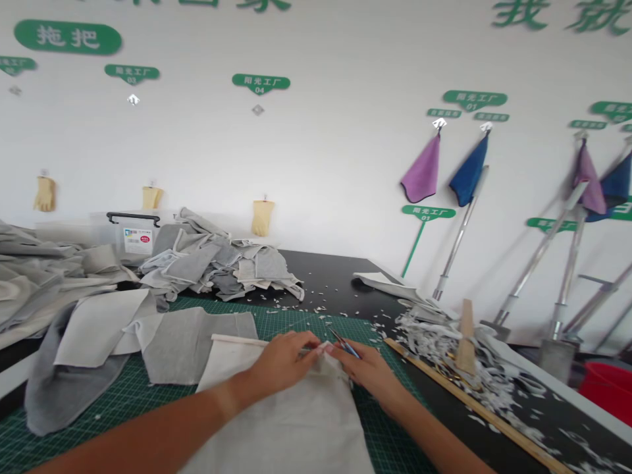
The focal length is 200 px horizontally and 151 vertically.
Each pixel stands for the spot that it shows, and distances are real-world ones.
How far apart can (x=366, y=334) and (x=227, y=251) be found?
54.7 centimetres

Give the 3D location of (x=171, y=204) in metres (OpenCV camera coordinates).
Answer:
(-0.972, -0.288, 1.176)

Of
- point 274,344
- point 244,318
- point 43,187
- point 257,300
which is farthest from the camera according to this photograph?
point 43,187

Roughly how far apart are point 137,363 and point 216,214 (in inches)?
45.13

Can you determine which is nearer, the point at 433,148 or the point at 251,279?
the point at 251,279

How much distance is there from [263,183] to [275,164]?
160 mm

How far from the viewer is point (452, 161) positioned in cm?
136.5

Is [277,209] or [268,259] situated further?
[277,209]

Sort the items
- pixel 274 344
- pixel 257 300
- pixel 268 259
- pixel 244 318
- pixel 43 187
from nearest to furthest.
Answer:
1. pixel 274 344
2. pixel 244 318
3. pixel 257 300
4. pixel 268 259
5. pixel 43 187

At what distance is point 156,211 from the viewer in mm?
1152

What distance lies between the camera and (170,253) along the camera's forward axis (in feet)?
2.139

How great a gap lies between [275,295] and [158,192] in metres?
1.234

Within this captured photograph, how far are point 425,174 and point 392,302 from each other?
1013 millimetres

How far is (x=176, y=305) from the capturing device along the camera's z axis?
19.79 inches

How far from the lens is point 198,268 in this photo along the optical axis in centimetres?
61.4

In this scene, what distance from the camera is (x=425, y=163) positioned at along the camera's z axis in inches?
52.58

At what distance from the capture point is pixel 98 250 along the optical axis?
59.6 cm

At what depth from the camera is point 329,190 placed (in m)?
1.301

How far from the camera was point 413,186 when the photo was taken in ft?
4.512

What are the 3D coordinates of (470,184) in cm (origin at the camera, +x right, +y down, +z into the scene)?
(87.8, -41.3, 143.6)

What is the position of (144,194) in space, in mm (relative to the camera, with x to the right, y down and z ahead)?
(-1180, -389, 1164)

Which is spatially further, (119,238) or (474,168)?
(474,168)

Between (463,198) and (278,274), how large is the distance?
1332 mm
